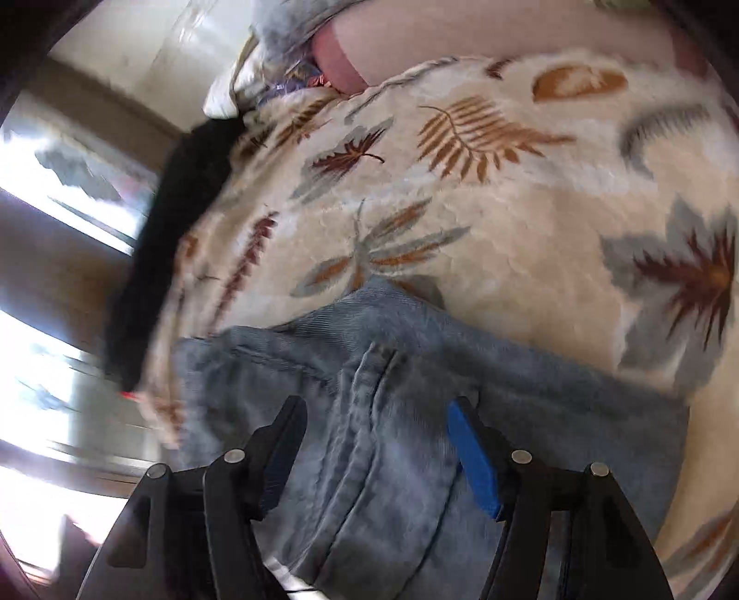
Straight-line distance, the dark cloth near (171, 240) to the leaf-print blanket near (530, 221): 653 millimeters.
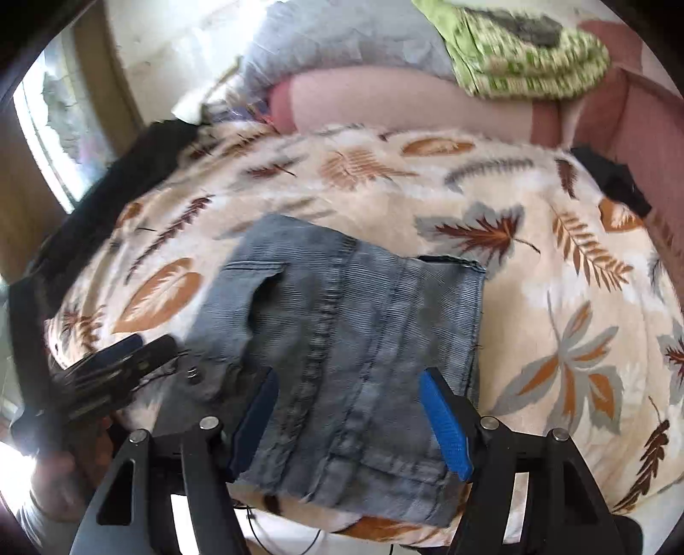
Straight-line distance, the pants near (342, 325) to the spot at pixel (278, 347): 44 millimeters.
